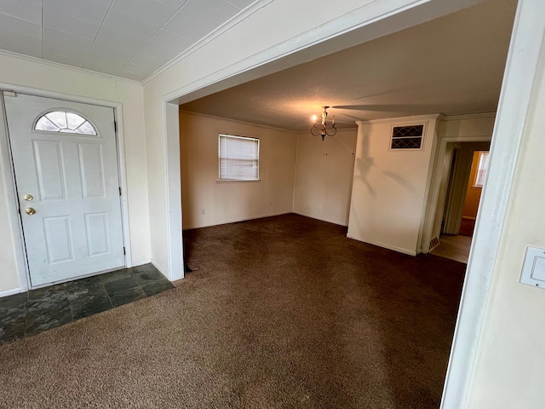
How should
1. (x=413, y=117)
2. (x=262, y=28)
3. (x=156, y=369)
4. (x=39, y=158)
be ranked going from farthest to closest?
(x=413, y=117)
(x=39, y=158)
(x=156, y=369)
(x=262, y=28)

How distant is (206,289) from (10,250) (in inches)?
79.8

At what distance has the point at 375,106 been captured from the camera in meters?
3.35

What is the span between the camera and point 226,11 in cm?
150

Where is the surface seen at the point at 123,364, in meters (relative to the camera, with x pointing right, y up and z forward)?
(-1.07, -1.14, 1.71)

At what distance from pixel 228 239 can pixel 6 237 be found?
9.22 feet

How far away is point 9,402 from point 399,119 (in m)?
5.22

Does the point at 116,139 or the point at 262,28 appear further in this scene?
the point at 116,139

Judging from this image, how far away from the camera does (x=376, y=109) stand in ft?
11.6

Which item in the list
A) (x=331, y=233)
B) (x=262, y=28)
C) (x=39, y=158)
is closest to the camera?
(x=262, y=28)

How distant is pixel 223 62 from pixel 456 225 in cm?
622

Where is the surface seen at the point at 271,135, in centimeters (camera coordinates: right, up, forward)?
(-3, 177, 612)

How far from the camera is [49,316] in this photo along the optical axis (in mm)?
2207

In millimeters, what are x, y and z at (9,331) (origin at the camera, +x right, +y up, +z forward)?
(-2181, -1057, 1989)

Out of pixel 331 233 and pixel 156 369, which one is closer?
pixel 156 369

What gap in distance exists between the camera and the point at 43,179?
2.54m

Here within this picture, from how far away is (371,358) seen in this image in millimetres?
1863

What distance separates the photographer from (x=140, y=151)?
307 centimetres

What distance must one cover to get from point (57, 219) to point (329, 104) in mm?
3661

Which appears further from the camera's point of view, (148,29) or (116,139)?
(116,139)

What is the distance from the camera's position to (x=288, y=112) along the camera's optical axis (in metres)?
4.16

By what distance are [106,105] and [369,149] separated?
4089 millimetres

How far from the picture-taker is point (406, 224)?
4109 millimetres
